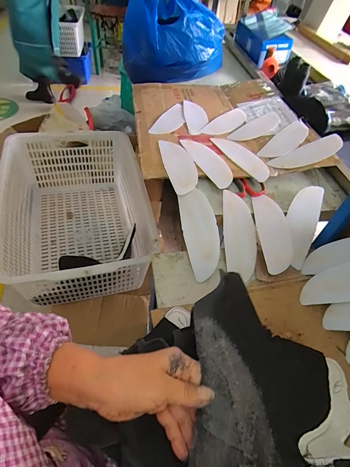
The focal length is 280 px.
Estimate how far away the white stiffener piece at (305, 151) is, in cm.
71.6
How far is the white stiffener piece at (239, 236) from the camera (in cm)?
58.8
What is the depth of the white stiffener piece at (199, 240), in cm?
56.9
